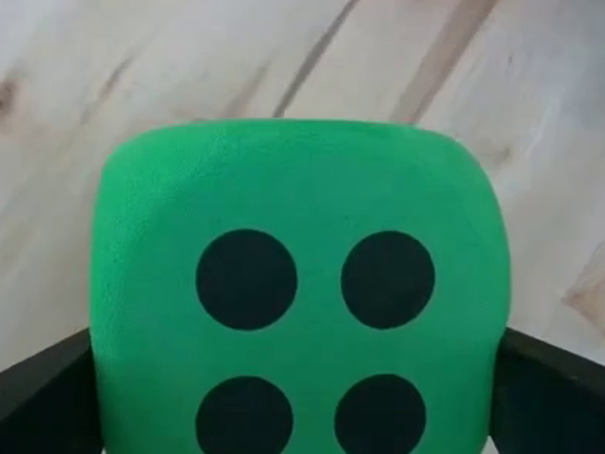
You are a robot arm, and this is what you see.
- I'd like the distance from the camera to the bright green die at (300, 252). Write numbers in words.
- Eight centimetres.
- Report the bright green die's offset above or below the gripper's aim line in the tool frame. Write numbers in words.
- Up: three centimetres.
